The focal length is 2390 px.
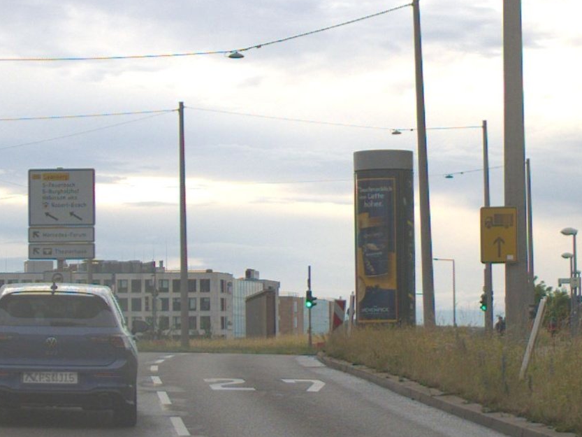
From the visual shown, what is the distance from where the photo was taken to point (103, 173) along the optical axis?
7553cm

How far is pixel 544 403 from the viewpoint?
2471 centimetres

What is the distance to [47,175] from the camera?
75.1 metres

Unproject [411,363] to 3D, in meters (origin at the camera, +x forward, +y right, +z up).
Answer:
(35.93, 1.81, -2.16)

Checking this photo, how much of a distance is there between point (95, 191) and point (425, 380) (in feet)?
145

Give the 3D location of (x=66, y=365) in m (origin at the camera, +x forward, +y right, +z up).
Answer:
(23.09, -2.17, -1.41)

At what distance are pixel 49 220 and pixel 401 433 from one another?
53.4 meters

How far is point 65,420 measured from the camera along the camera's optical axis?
2335cm

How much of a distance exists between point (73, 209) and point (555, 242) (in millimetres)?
38445

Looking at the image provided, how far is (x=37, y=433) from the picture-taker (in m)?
21.6

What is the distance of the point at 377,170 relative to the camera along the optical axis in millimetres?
57828

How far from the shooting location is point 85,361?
22.9 meters

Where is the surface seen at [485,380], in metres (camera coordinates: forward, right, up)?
(29.52, 2.40, -1.98)

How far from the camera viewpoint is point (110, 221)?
75461 millimetres

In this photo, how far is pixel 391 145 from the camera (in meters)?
57.7
